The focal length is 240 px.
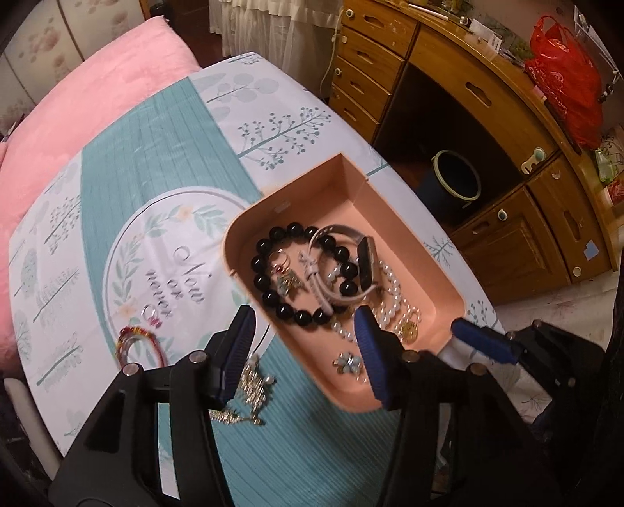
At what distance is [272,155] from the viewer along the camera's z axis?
0.248 metres

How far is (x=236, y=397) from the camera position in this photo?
17.1 centimetres

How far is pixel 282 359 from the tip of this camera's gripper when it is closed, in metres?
0.083

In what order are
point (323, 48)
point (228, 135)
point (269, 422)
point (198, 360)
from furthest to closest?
point (323, 48), point (228, 135), point (269, 422), point (198, 360)

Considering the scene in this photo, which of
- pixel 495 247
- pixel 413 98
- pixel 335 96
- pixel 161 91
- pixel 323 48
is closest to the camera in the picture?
pixel 161 91

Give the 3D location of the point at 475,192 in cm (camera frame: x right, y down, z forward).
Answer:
(74.2, -23.6, 84.2)

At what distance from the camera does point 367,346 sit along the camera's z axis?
0.094 m

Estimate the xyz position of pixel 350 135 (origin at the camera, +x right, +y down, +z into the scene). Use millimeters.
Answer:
(53, -135, 266)

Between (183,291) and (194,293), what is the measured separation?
0.039ft

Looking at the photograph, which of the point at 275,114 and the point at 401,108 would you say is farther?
the point at 401,108

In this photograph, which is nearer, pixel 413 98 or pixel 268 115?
pixel 268 115

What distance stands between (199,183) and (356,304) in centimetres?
20.0

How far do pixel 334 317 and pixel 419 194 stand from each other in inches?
38.81

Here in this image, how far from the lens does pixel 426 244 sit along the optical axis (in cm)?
22.5

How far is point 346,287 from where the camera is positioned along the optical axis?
0.186 metres

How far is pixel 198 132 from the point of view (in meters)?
0.258

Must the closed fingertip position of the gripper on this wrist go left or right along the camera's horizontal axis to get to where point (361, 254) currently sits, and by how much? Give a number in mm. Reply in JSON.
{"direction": "right", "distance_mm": 45}

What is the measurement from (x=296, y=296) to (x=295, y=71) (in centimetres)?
110.4

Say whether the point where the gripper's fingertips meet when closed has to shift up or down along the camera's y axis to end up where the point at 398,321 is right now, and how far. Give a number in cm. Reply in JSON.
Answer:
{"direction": "down", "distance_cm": 3.2}

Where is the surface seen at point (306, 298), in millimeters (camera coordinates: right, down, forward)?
(0, 44, 201)

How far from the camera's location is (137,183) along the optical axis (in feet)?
0.762

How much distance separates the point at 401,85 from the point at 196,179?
784mm

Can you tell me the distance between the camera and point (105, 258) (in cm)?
20.1

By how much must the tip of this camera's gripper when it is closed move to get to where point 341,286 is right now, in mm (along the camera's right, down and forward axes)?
(28, -3, 59)

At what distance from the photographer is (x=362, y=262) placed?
0.186 metres

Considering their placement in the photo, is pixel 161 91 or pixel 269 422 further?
pixel 161 91

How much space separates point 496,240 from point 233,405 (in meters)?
0.871
